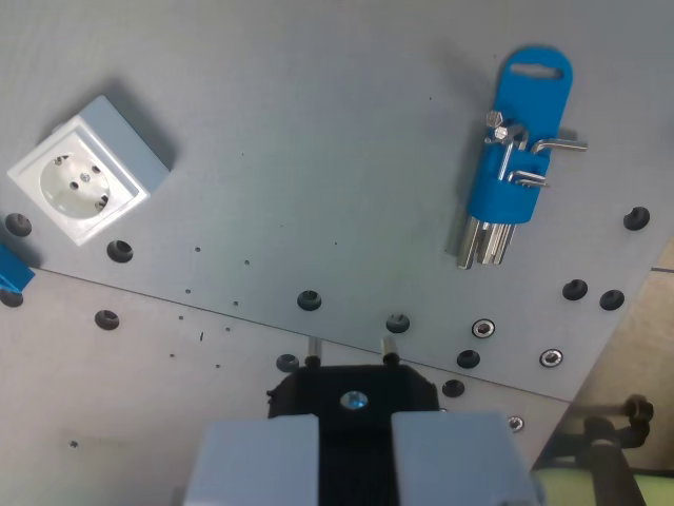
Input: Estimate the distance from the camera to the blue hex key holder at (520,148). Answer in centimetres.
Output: approx. 40.7 cm
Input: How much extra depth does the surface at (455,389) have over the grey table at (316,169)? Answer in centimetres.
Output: approx. 8.3 cm
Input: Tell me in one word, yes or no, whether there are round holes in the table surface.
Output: Yes
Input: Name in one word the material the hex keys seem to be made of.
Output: Metal
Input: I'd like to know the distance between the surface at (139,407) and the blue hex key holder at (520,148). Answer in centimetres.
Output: approx. 35.1 cm
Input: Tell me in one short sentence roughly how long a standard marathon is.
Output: A standard marathon is about 42.2 kilometres long.
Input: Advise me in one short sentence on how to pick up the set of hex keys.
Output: Grip the flat body of the holder firmly and keep it level so the keys don't slip out.
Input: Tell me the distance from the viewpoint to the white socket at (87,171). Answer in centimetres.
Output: approx. 39.6 cm
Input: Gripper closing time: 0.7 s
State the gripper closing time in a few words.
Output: 0.7 seconds
